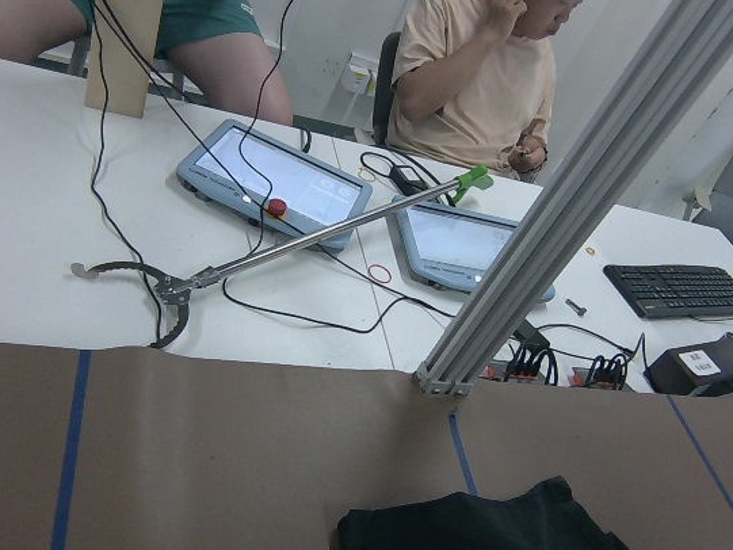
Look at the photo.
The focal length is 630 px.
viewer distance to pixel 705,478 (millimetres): 834
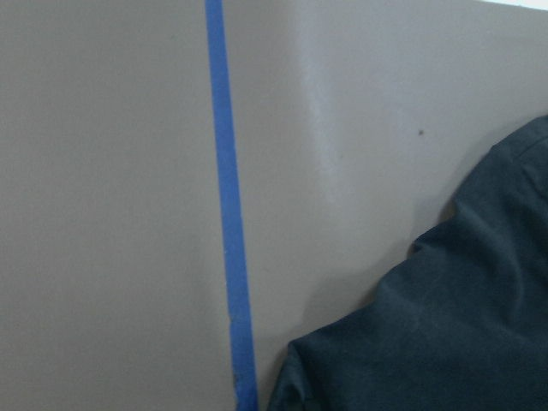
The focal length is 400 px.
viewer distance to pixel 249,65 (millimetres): 226
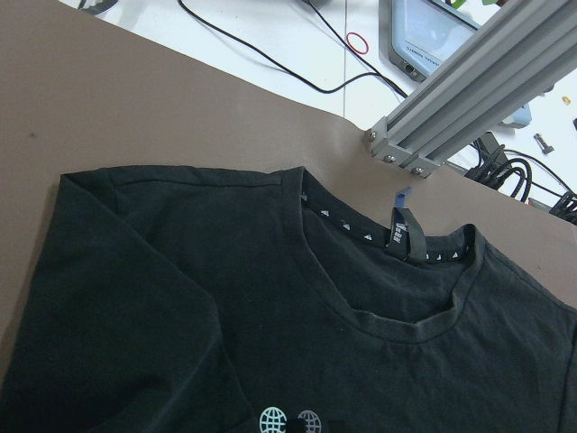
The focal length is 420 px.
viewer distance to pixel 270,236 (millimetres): 292
